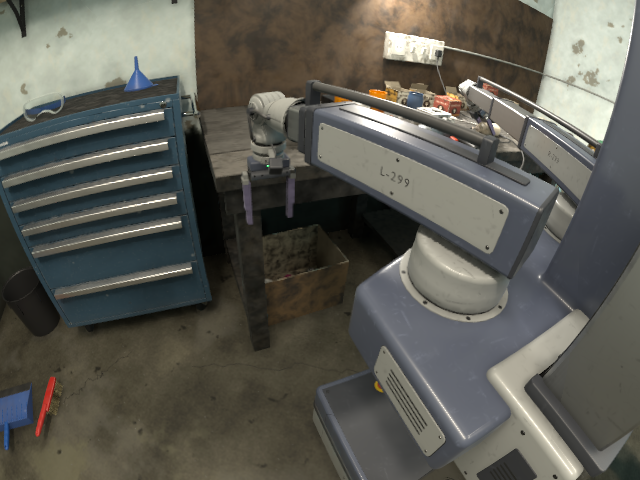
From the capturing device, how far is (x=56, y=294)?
3.166 ft

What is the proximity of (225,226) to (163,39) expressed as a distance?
3.017ft

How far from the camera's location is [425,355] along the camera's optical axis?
0.982 feet

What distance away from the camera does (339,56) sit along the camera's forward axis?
1374 mm

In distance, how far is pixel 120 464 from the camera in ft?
2.657

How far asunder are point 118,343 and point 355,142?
54.33 inches

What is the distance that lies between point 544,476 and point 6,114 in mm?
1860

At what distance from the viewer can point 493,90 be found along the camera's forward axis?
65.91 inches

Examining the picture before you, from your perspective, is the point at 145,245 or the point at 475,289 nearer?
the point at 475,289

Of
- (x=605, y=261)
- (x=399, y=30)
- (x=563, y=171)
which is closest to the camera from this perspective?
(x=605, y=261)

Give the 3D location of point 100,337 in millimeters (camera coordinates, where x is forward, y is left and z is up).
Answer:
(1231, 1002, -445)

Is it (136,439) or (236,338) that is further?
(236,338)

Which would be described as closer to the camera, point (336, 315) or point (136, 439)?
point (136, 439)

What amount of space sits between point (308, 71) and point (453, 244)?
50.69 inches

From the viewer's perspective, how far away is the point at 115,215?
0.920m

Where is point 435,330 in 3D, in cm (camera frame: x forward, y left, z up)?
(32.5, -12.2, -9.5)

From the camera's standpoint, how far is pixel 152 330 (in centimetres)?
131.0

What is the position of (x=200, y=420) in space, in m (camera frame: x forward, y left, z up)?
(1.011, 0.429, -0.648)

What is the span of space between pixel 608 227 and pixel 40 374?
1838mm

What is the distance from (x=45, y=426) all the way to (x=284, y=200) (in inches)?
51.08

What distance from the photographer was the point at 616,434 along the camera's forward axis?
15.8 cm

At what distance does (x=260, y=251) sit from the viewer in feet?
3.280

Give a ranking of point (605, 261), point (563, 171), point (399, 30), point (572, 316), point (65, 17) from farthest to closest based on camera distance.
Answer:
1. point (399, 30)
2. point (65, 17)
3. point (563, 171)
4. point (572, 316)
5. point (605, 261)
